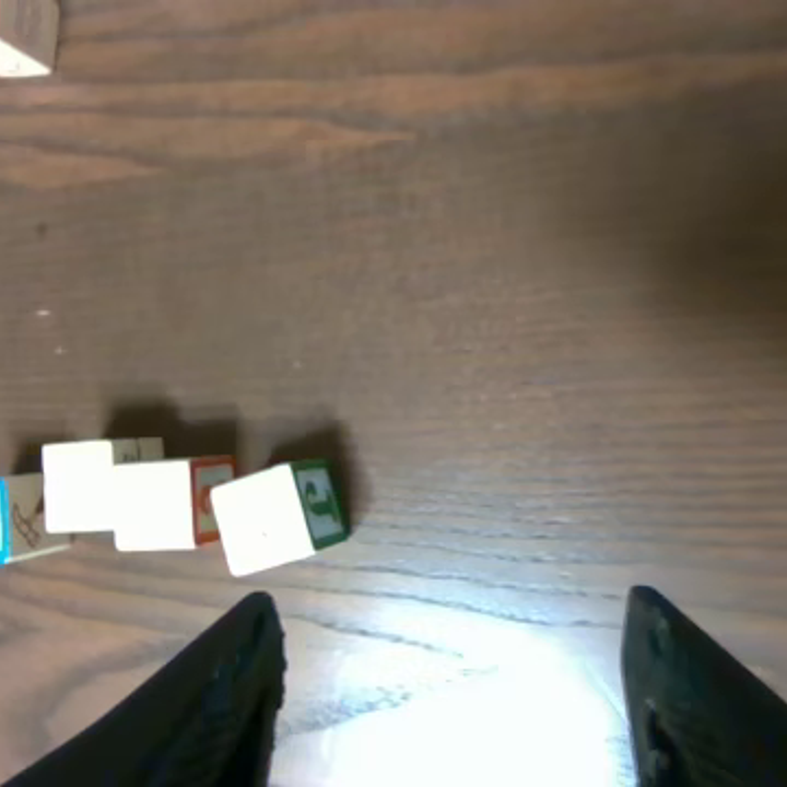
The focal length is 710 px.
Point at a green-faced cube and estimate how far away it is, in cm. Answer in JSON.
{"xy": [278, 512], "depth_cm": 22.5}
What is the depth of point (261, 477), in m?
0.227
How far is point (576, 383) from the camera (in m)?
0.232
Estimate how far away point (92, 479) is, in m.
0.244
